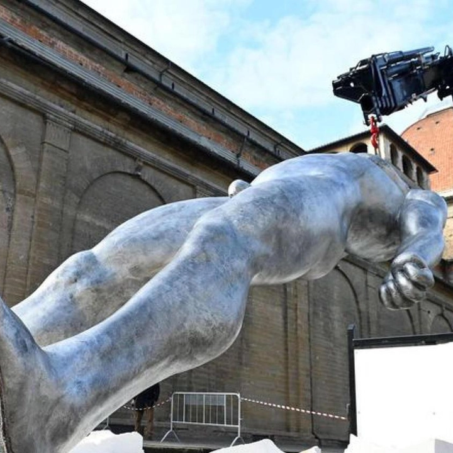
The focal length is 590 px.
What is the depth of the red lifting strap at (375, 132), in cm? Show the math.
Endpoints: (373, 115), (376, 153)
Actual size ≈ 20.4 cm
Size in pixels = √((376 − 373)² + (153 − 115)²) = 38 px
Depth = focal length × actual size ÷ size in pixels = 590 × 20.4 ÷ 38 = 316.7 cm
